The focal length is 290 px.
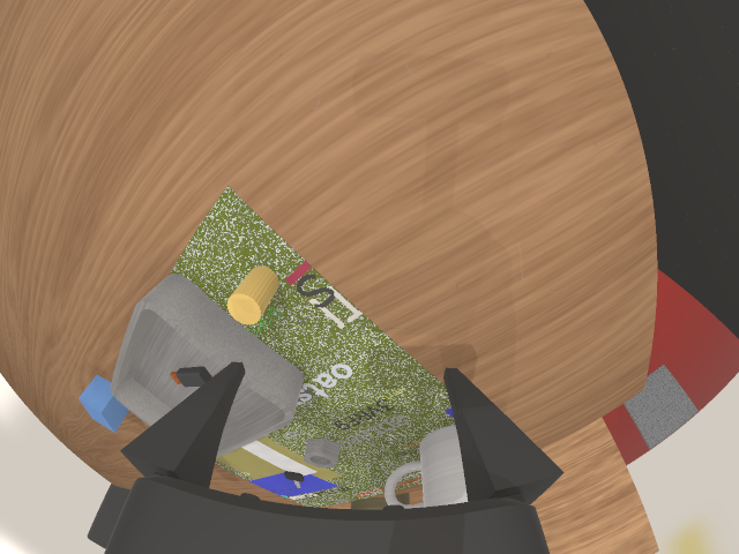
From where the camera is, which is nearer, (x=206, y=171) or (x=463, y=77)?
(x=463, y=77)

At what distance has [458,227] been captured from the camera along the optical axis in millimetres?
147

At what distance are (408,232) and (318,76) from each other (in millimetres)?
91

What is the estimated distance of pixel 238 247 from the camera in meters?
0.157

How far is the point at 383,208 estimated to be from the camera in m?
0.144

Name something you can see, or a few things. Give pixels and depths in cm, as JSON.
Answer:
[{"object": "nut", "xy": [323, 450], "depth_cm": 23.4}, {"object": "plug", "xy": [191, 376], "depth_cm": 19.7}, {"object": "tray", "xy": [218, 344], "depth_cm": 15.9}, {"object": "cap", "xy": [253, 296], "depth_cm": 13.7}, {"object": "mug", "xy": [434, 471], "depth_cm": 20.1}, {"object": "cube", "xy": [103, 404], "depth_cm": 21.8}]

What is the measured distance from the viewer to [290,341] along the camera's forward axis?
18.8 cm

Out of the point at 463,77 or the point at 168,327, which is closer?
the point at 463,77

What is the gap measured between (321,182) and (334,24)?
0.081m

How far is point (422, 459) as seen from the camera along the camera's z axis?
22.7 cm

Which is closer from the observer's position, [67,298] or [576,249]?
[576,249]

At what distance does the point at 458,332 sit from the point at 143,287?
23.0cm

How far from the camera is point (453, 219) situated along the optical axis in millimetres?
145

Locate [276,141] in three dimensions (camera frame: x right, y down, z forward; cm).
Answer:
(-4.6, -6.7, 12.9)

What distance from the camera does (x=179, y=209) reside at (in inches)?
5.76

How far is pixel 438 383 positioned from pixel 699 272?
0.411 metres

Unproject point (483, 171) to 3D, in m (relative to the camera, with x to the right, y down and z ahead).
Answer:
(0.057, -0.053, 0.132)

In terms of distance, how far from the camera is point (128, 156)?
129 millimetres
